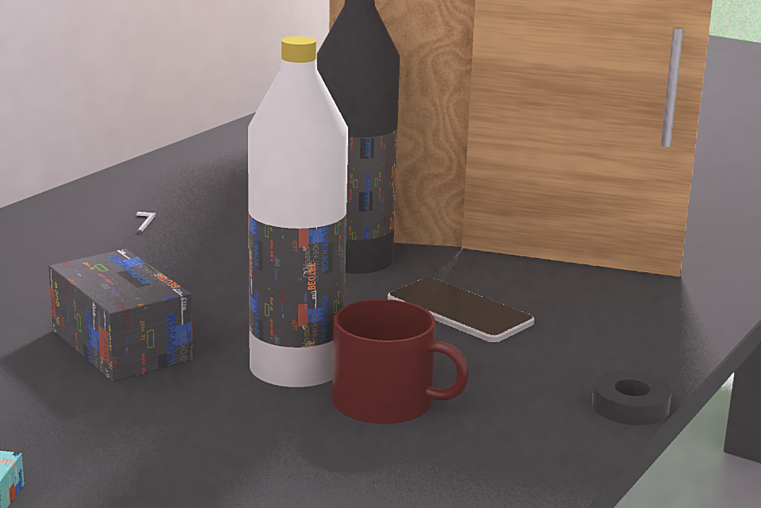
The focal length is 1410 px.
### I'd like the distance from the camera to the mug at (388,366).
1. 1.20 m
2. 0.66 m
1

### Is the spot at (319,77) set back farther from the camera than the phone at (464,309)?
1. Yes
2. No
2

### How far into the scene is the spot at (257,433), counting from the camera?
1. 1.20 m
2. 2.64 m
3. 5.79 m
1

